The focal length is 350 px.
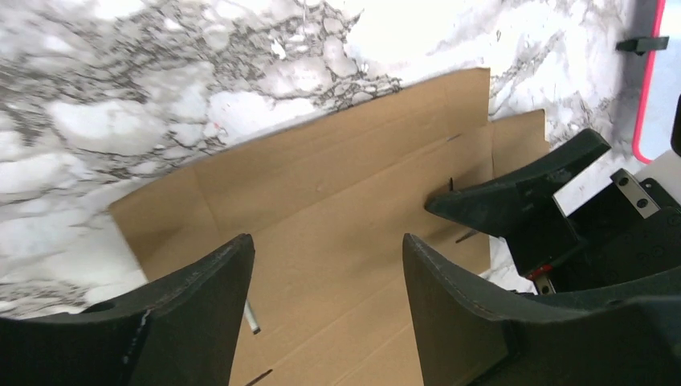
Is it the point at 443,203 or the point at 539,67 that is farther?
the point at 539,67

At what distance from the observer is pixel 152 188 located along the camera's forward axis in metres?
0.16

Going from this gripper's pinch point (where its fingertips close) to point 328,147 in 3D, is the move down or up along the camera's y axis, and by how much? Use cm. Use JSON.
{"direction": "up", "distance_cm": 4.8}

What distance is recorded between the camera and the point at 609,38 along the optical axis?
37.0 centimetres

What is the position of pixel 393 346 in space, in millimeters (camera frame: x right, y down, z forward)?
(41, 123, 286)

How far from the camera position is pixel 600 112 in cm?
40.4

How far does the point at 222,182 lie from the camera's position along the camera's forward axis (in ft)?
0.57

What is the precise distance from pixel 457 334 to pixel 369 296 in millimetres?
181

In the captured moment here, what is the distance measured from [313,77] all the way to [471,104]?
0.14m

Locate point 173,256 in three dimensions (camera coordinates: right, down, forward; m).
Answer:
(-0.084, 0.029, 0.170)

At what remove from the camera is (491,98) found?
280mm

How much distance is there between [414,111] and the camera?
23.7 cm

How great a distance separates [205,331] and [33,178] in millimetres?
101

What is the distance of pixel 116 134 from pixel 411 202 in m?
0.19

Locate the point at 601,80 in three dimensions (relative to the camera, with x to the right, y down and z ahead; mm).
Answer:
(287, -131, 384)

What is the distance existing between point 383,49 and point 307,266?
0.462ft

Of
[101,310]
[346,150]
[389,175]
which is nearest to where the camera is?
[101,310]

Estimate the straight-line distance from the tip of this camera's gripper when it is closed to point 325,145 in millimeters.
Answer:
73

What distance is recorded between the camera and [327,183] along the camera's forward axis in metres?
0.21

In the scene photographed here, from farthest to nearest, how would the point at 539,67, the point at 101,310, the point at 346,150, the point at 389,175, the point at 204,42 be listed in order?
the point at 539,67 → the point at 389,175 → the point at 346,150 → the point at 204,42 → the point at 101,310

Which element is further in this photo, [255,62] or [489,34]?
[489,34]

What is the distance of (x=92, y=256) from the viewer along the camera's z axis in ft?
0.50

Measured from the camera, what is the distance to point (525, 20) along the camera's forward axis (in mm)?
281

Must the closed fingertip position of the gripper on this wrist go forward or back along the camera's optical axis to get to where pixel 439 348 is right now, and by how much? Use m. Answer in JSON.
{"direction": "back", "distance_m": 0.056}

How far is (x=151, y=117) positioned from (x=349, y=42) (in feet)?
0.37

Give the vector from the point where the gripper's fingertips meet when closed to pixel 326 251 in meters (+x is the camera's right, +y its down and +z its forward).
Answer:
(-0.004, 0.016, 0.074)
